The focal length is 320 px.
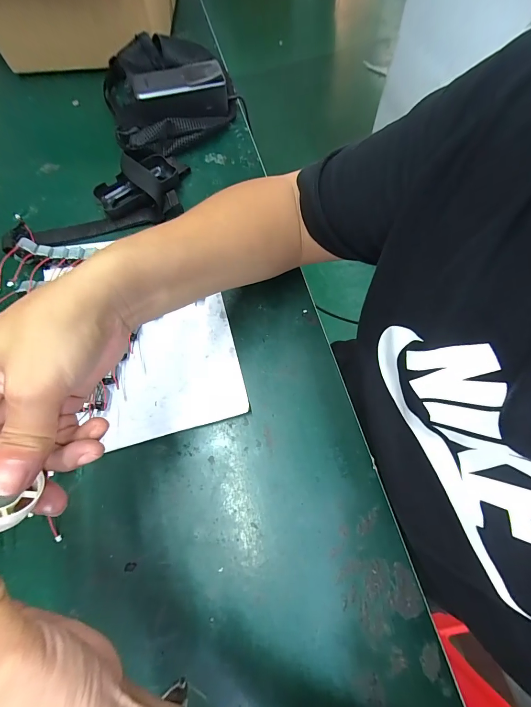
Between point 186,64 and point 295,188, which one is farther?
point 186,64

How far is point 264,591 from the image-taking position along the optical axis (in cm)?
27.9

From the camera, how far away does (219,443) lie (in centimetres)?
32.6

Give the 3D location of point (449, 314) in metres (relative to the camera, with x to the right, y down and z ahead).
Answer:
(0.128, -0.027, 0.221)

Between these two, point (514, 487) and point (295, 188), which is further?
point (295, 188)

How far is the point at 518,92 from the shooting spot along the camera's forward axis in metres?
0.17

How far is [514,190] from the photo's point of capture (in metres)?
0.17

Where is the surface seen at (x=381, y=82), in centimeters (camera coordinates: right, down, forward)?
(61.4, -143.7, 168.5)

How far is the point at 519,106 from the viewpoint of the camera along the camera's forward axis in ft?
0.55

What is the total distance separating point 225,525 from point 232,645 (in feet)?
0.29

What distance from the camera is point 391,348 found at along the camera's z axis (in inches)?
11.68

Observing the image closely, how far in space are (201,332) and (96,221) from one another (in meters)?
0.22

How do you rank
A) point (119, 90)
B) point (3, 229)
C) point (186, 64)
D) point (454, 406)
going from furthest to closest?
point (119, 90) > point (186, 64) > point (3, 229) > point (454, 406)

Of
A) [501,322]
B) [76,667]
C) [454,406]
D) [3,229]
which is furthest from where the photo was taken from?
[3,229]

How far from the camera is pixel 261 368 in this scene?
1.167 ft

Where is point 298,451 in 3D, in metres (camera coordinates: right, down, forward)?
(0.033, 0.099, 0.323)

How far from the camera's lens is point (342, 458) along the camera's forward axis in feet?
1.05

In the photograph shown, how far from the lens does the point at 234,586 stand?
11.06 inches

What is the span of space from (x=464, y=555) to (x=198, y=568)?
215 mm

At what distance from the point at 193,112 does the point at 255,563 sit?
0.59 meters

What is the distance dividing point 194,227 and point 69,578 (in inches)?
12.92

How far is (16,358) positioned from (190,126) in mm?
439
